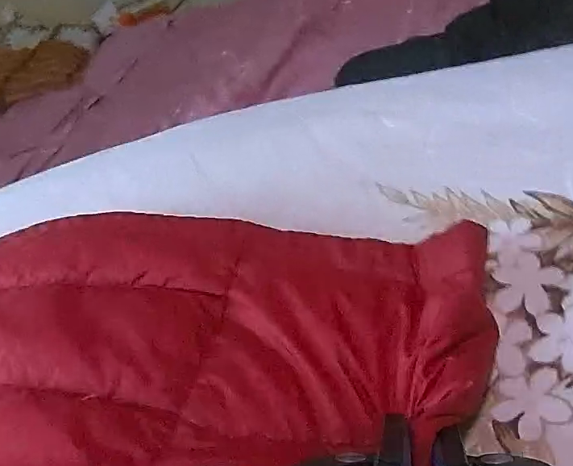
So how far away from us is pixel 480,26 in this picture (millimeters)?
808 millimeters

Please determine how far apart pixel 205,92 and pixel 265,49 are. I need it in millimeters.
139 millimeters

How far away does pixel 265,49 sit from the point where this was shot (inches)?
44.9 inches

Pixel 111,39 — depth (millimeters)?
1666 millimeters

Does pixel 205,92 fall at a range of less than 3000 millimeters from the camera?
yes

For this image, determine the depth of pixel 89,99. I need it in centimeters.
144.3 centimeters

